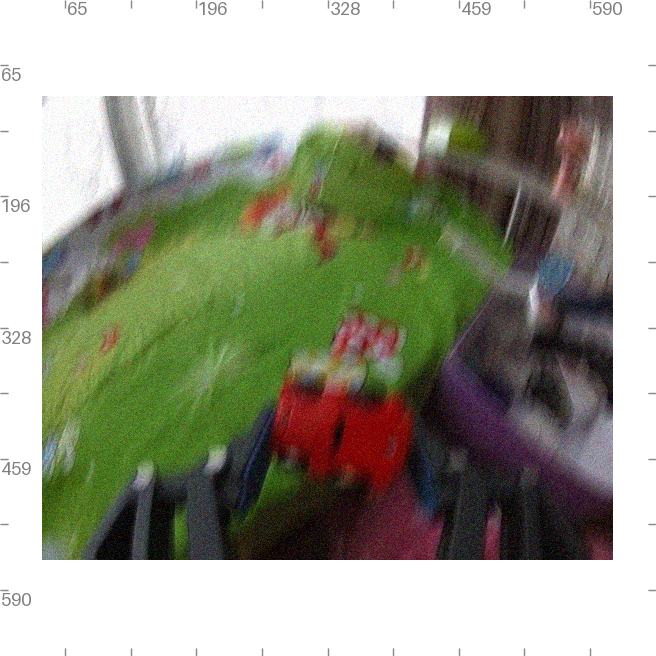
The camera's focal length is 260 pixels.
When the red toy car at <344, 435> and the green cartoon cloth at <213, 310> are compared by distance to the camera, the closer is the red toy car.
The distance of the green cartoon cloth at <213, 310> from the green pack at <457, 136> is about 62.2 centimeters.
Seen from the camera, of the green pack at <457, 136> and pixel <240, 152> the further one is pixel <240, 152>.
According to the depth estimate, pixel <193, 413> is 18.1 centimeters from the camera.
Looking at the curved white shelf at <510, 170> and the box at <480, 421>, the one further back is the curved white shelf.
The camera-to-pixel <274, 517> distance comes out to 14.0 centimeters.
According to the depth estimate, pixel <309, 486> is 15.0 centimeters from the camera.
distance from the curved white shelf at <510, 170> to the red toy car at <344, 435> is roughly 66.7 centimeters
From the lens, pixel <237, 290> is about 28.2 centimeters away.
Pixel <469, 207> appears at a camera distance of 35.7 centimeters.
